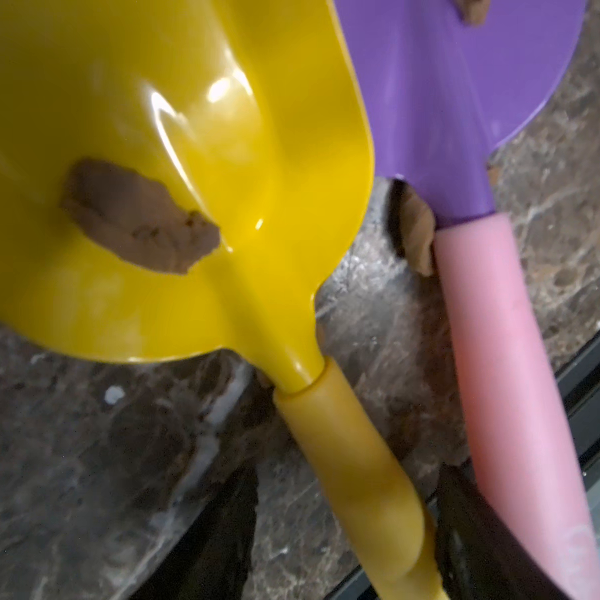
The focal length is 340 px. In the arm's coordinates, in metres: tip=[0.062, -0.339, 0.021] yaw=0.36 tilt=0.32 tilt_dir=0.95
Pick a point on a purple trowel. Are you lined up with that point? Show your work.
Purple trowel: pixel (451, 104)
Spot straight below the gripper: (341, 481)
Error right in the image ≈ 0.025 m
Error up in the image ≈ 0.091 m
Image right, in the arm's axes = (cos(yaw), sin(yaw)) = (cos(0.36), sin(0.36)) = (0.936, 0.352)
Image up, in the arm's axes = (-sin(yaw), cos(yaw)) = (-0.352, 0.936)
Move = error right × image right + error up × image up = 0.025 × (0.936, 0.352) + 0.091 × (-0.352, 0.936) = (-0.009, 0.094) m
New position = tip + move = (0.062, -0.339) + (-0.009, 0.094) = (0.053, -0.245) m
Length of the move = √((-0.009)² + 0.094²) = 0.094 m
Lined up (within 0.02 m)? 0.094 ≥ 0.02, so no
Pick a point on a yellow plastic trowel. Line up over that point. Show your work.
Yellow plastic trowel: pixel (77, 104)
Spot straight below the gripper: (341, 481)
Error right in the image ≈ -0.048 m
Error up in the image ≈ 0.089 m
Image right, in the arm's axes = (cos(yaw), sin(yaw)) = (cos(0.36), sin(0.36)) = (0.936, 0.352)
Image up, in the arm's axes = (-sin(yaw), cos(yaw)) = (-0.352, 0.936)
Move = error right × image right + error up × image up = -0.048 × (0.936, 0.352) + 0.089 × (-0.352, 0.936) = (-0.076, 0.066) m
New position = tip + move = (0.062, -0.339) + (-0.076, 0.066) = (-0.014, -0.273) m
Length of the move = √((-0.076)² + 0.066²) = 0.101 m
Lined up already (within 0.02 m)? 0.101 ≥ 0.02, so no
